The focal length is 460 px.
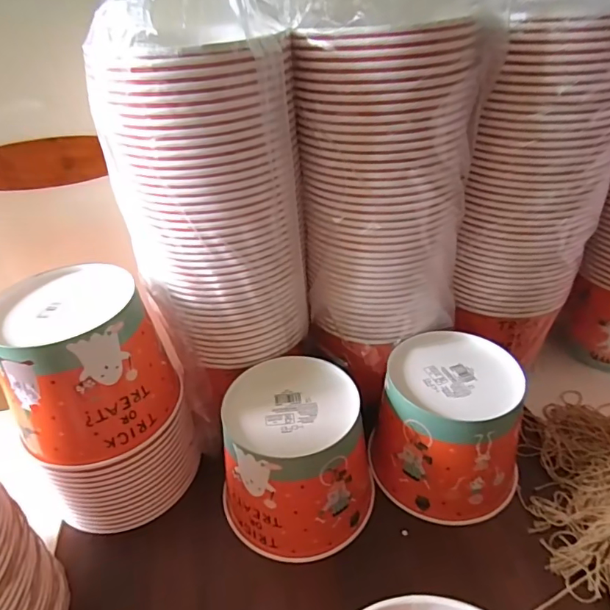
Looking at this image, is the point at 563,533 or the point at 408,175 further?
the point at 563,533

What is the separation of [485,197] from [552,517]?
328 millimetres

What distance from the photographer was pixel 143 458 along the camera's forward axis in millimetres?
477

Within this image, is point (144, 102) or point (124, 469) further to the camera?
point (124, 469)

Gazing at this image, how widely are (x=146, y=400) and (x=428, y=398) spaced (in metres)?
0.269

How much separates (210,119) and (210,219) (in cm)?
8.0

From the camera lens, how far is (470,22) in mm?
348

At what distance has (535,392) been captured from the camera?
62.2cm

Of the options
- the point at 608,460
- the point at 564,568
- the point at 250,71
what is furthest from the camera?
the point at 608,460

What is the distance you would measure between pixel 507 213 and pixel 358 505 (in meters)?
0.327

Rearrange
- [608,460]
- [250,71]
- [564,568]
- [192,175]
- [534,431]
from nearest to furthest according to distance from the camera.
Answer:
1. [250,71]
2. [192,175]
3. [564,568]
4. [608,460]
5. [534,431]

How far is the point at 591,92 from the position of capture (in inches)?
15.42

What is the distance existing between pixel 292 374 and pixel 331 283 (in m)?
0.102

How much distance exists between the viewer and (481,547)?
1.452 feet

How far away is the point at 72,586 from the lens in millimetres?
437

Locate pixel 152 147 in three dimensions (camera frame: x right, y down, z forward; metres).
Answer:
(-0.117, -0.121, 0.356)

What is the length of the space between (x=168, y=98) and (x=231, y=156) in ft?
0.197

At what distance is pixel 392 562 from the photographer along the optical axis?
45.0cm

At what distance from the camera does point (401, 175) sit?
400 mm

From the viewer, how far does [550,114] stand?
1.316 ft

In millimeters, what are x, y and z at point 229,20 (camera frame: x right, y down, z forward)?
(-54, -205, 334)

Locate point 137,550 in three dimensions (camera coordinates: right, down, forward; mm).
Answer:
(-167, 245, 464)

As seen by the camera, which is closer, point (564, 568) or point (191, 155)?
point (191, 155)
